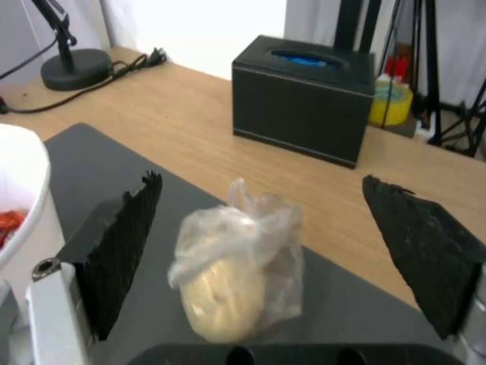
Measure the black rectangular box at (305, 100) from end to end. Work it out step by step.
Real size ≈ 19.5 cm
Edge pixels: (232, 88), (368, 112)
Size in pixels = sqrt((368 - 232)^2 + (112 - 88)^2) = 138 px
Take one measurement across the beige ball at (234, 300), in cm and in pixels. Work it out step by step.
Real size ≈ 6.8 cm
Edge pixels: (182, 300), (264, 300)
Size in pixels = 264 - 182 = 82 px
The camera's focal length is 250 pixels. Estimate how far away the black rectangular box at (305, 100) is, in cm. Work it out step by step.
Distance from the camera = focal length * real size / size in pixels = 250 * 19.5 / 138 = 35.3 cm
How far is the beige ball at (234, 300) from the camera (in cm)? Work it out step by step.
Distance from the camera = focal length * real size / size in pixels = 250 * 6.8 / 82 = 20.7 cm
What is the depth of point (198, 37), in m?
0.574
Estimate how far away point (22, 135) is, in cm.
24.6
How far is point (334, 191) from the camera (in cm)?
33.9
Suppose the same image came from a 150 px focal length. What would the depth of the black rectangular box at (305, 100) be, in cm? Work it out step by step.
Distance from the camera = focal length * real size / size in pixels = 150 * 19.5 / 138 = 21.2 cm
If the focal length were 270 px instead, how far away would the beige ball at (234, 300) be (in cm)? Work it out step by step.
Distance from the camera = focal length * real size / size in pixels = 270 * 6.8 / 82 = 22.4 cm
